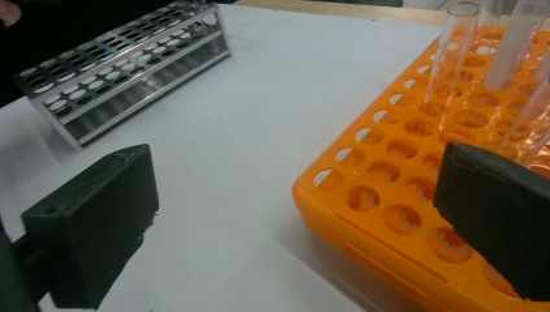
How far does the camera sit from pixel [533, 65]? 201 mm.
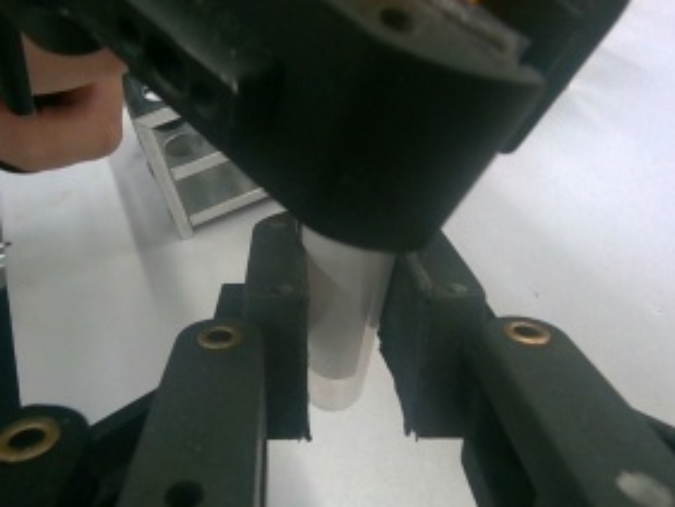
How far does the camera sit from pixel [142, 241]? 263 mm.
